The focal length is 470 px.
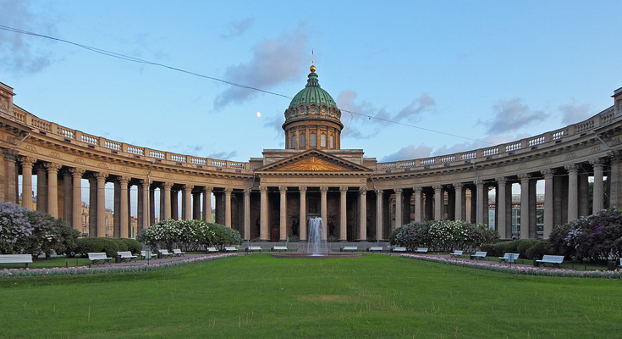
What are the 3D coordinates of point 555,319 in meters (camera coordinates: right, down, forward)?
(5.65, 3.47, 10.89)

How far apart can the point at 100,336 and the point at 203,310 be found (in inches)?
120

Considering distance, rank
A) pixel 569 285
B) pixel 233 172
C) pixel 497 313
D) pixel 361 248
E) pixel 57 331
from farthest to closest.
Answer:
1. pixel 233 172
2. pixel 361 248
3. pixel 569 285
4. pixel 497 313
5. pixel 57 331

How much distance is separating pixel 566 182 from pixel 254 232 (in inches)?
1646

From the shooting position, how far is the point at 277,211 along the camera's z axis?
69.2 m

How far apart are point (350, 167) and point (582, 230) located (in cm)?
3732

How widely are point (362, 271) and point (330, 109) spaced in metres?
54.4

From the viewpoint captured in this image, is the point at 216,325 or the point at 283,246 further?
the point at 283,246

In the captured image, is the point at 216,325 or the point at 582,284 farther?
the point at 582,284

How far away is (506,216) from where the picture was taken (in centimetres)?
4922

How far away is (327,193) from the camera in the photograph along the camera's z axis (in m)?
67.9

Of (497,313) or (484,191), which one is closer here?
(497,313)

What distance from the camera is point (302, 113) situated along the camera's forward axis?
7481cm

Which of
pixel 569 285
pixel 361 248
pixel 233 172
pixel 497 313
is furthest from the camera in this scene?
pixel 233 172

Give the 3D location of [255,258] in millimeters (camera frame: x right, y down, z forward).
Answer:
(-3938, 6392, 33781)

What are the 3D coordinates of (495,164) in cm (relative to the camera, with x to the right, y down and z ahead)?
(1921, -48, 4912)

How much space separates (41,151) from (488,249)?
3574 centimetres

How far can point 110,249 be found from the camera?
102ft

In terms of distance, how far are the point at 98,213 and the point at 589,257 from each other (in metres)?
39.7

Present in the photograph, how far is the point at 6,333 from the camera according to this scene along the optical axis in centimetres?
966

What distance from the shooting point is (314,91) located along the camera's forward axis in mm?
77812

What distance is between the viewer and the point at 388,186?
6225 cm

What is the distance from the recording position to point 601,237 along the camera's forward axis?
24.0 m
